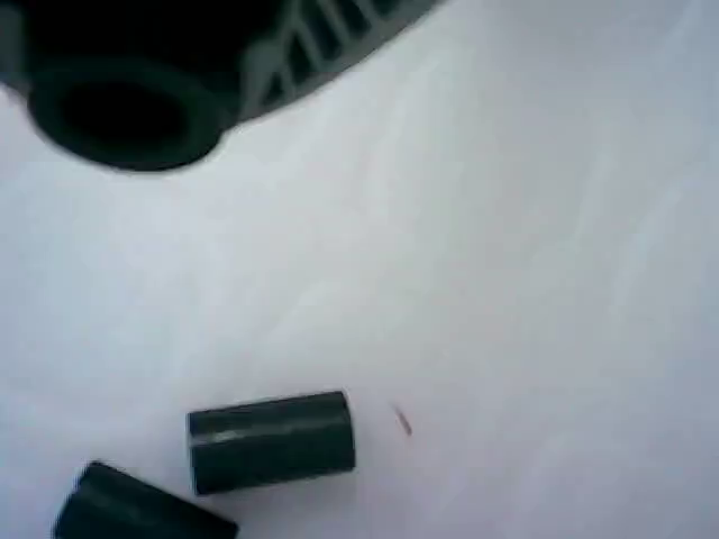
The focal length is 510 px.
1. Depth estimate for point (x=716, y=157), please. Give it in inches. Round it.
11in
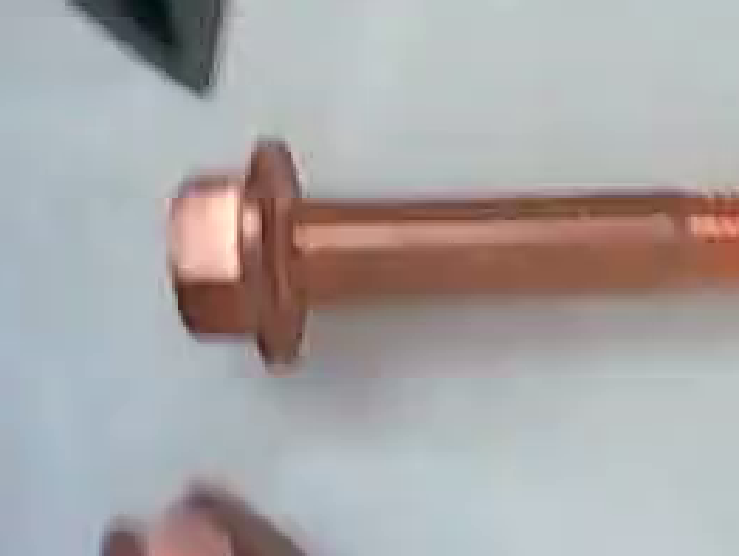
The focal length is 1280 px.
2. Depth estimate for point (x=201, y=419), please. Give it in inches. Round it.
10in
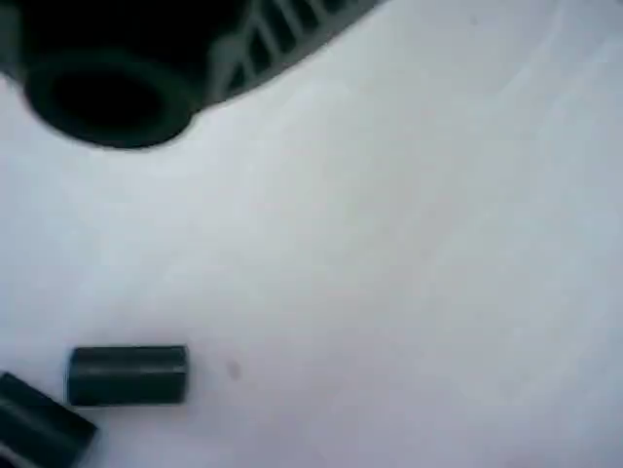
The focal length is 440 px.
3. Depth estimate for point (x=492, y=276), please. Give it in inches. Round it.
13in
